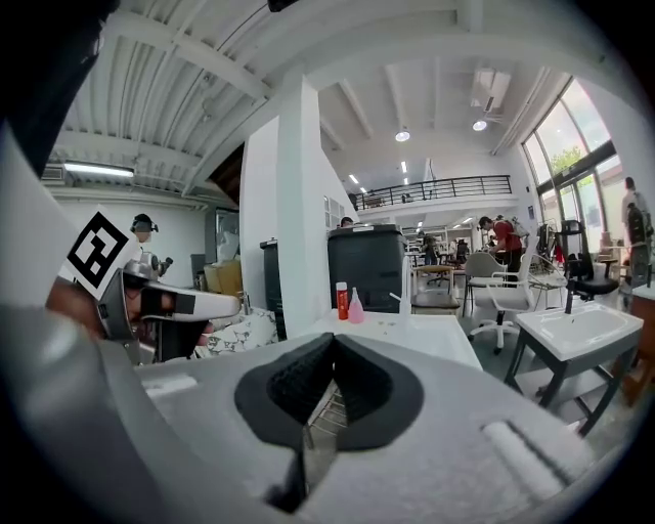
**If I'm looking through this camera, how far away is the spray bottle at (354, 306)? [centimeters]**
around 82.2 centimeters

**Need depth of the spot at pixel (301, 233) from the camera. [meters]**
around 0.819 meters

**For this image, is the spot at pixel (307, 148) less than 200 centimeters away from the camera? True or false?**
true

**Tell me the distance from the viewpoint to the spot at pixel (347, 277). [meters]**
around 1.037 meters

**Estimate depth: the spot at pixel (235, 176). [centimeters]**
around 228.4 centimeters

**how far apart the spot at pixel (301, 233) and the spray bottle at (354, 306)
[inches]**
around 19.4 inches

